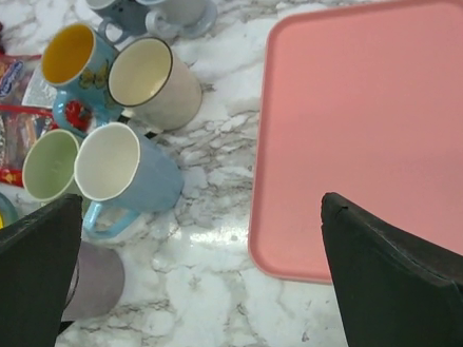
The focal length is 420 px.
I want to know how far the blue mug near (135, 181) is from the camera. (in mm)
400
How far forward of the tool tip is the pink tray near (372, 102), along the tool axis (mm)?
238
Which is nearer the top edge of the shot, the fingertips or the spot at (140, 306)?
the fingertips
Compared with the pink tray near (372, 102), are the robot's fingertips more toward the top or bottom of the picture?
bottom
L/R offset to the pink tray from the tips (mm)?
173 right
